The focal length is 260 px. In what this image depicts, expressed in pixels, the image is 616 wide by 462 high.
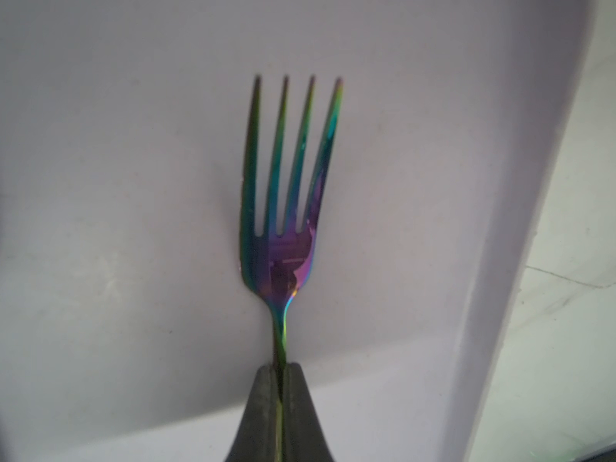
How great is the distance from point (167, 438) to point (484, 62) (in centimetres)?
15.9

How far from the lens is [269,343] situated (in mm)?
91

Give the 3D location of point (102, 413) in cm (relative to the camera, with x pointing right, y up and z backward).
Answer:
(-6.7, -5.5, -7.8)

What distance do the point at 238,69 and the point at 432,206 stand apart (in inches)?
2.98

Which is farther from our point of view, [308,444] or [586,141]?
[586,141]

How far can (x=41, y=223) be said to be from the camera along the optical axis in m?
0.059

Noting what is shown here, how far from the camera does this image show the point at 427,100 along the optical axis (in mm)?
85

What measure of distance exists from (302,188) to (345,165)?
1.6cm

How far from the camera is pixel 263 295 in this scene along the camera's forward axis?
0.081 m

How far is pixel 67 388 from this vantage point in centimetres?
7.2

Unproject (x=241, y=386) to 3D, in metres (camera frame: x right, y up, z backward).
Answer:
(-0.024, -0.053, -0.092)

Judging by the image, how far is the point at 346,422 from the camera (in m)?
0.115

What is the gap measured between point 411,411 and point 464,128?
0.381ft

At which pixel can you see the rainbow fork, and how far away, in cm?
(282, 247), 7.8 cm

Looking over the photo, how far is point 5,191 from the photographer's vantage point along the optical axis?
0.055m

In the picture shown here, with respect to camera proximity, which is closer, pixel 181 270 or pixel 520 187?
pixel 181 270

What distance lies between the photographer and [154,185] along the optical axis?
0.065m

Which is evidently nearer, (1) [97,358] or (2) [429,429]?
(1) [97,358]
